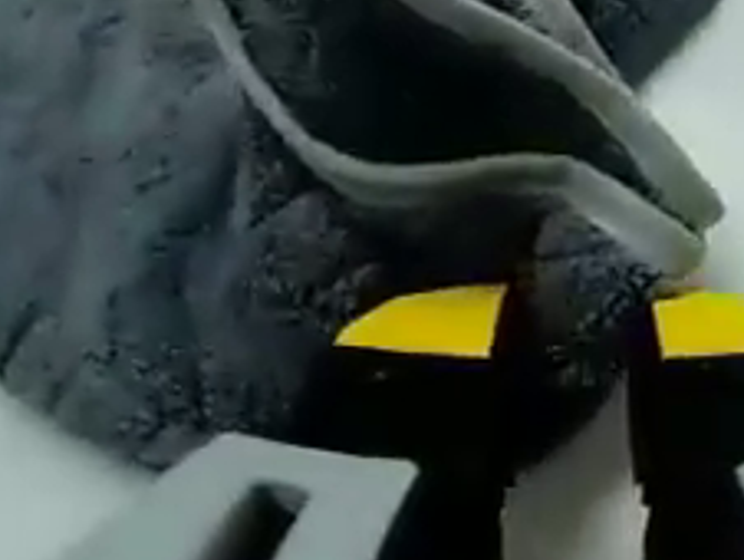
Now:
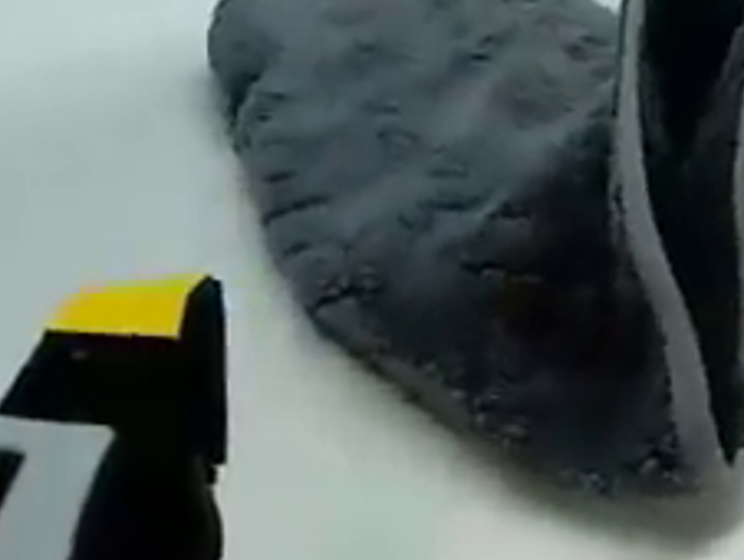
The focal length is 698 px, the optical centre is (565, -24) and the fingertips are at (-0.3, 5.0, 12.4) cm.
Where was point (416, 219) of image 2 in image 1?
[150, 270]
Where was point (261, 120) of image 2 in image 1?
out of view
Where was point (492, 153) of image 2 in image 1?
[187, 127]
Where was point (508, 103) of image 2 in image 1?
[171, 56]
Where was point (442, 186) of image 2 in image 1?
[158, 203]
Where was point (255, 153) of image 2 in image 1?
out of view
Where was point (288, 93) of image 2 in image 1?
out of view
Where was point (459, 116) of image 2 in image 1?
[120, 105]
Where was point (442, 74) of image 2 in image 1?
[80, 64]
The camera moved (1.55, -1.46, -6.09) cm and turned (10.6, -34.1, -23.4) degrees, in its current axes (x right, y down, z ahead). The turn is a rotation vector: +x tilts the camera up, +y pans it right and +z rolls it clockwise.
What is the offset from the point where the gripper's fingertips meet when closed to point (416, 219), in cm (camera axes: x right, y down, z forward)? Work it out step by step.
In image 1: (150, 270)
Lens distortion: too large to triangulate
Depth ≈ 18.4 cm
Right of the camera ≈ -4.2 cm
Down from the camera ≈ 6.8 cm
Offset = (right, down, depth) − fingertips = (-4.2, 6.8, 18.4) − (-0.3, 5.0, 12.4) = (-3.9, 1.8, 6.0) cm
Would closing now pinch that exact spot? no
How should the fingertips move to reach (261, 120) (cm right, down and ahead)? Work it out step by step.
In image 1: out of view, so can't triangulate
Depth ≈ 24.8 cm
Right of the camera ≈ -11.8 cm
Down from the camera ≈ 5.5 cm
Offset = (right, down, depth) − fingertips = (-11.8, 5.5, 24.8) − (-0.3, 5.0, 12.4) = (-11.5, 0.5, 12.4) cm
Would closing now pinch that exact spot? no
